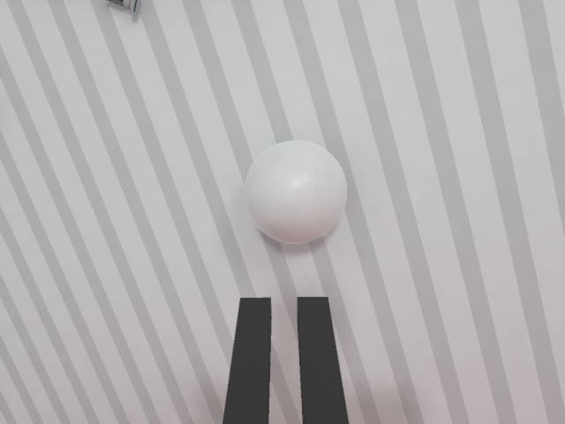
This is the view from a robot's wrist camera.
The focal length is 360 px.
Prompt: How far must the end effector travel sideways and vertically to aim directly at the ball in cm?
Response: Right by 0.6 centimeters / up by 1.2 centimeters

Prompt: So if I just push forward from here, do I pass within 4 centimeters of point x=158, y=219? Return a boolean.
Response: False

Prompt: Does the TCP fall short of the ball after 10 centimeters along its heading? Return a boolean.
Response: False

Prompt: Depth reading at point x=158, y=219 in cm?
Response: 25.3 centimeters

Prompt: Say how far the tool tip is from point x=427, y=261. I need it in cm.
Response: 13.5 centimeters

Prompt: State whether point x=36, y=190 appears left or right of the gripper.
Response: Left

